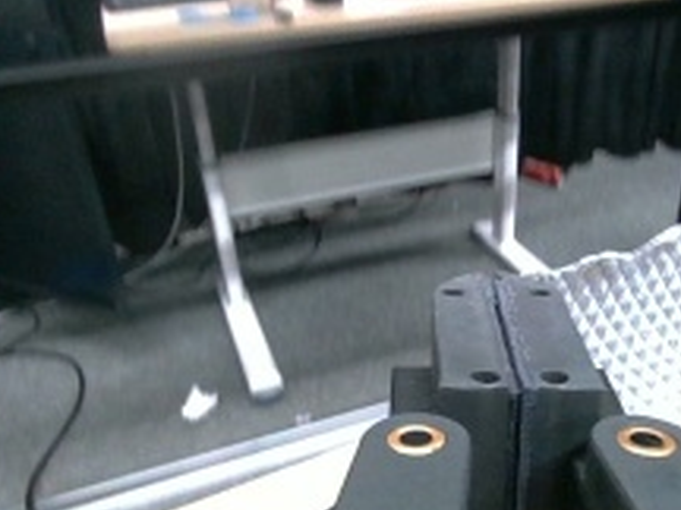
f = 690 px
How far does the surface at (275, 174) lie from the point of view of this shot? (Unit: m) 1.62 m.
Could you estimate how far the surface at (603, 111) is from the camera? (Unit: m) 2.30 m.
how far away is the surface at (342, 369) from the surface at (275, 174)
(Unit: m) 0.48 m.
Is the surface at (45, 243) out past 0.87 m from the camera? Yes.
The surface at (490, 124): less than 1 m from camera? No.
